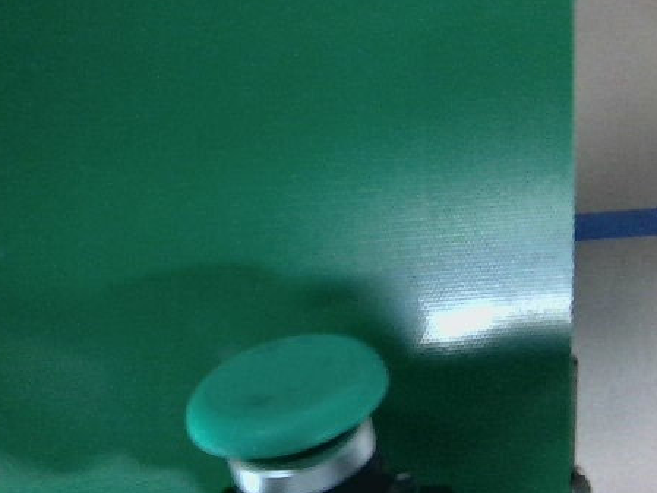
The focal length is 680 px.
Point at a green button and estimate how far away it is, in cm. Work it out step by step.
Location: (280, 400)
Endpoints: (187, 429), (383, 364)
Size in pixels = sqrt((383 - 187)^2 + (429 - 364)^2) = 206 px
Actual size: about 4.5 cm
Depth = focal length * actual size / size in pixels = 680 * 4.5 / 206 = 14.9 cm
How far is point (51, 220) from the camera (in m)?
0.155
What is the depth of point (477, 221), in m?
0.166
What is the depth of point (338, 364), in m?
0.151
